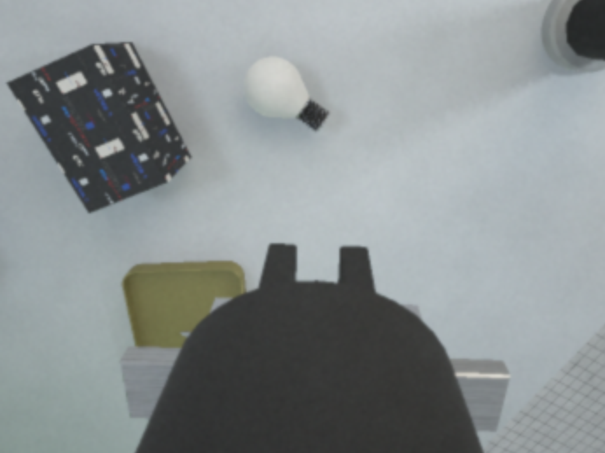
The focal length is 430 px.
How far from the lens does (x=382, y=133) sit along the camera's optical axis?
0.450 m

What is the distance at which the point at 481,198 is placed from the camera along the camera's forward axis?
18.88 inches

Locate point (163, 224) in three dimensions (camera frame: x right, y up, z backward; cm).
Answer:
(-15.9, 0.4, -50.2)

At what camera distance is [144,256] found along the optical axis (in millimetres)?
520

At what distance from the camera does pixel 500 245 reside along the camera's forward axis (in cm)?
50.4

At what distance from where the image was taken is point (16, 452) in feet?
2.167

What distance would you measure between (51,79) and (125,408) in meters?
0.457

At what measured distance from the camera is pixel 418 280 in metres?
0.527

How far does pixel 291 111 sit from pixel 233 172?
0.110m

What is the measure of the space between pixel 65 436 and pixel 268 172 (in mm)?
490

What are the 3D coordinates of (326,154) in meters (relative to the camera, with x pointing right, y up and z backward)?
(0.026, 0.079, -0.462)

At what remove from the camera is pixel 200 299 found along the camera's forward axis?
0.541 meters

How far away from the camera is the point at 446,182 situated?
1.550 ft

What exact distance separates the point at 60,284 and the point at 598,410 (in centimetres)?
170.0
